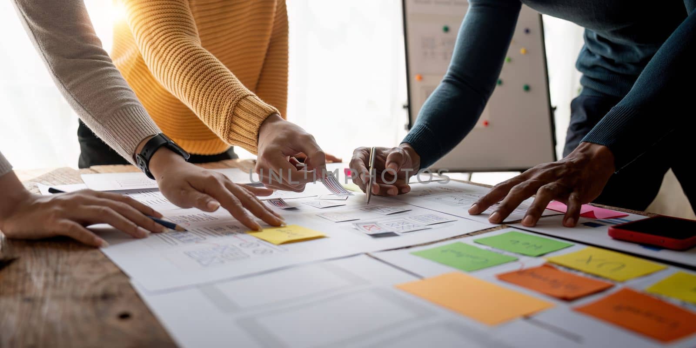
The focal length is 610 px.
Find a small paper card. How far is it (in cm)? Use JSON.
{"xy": [555, 282], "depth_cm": 43.0}
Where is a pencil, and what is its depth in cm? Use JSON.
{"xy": [154, 219], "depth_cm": 55.3}
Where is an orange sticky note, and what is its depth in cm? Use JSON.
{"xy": [475, 297], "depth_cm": 40.5}
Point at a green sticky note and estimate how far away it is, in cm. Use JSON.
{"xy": [464, 257], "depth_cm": 48.6}
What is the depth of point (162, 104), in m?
0.96
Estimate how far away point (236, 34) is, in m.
0.96
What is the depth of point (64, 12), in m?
0.66
